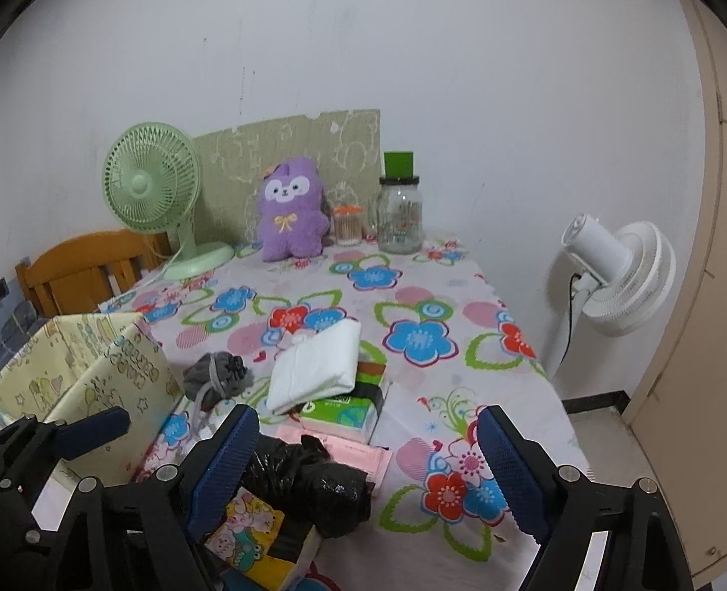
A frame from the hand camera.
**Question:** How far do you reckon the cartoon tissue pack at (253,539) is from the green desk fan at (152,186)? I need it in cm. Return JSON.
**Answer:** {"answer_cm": 54.7}

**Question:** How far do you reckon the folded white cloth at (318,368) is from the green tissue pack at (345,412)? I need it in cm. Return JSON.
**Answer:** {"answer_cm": 4.0}

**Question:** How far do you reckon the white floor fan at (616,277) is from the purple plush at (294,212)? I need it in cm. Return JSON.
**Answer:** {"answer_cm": 68.4}

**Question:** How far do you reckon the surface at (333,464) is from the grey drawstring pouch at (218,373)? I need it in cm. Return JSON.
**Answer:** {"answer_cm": 15.1}

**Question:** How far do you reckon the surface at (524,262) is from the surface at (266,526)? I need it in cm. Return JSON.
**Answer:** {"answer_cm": 78.0}

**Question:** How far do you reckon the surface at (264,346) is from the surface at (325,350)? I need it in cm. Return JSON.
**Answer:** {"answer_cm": 13.0}

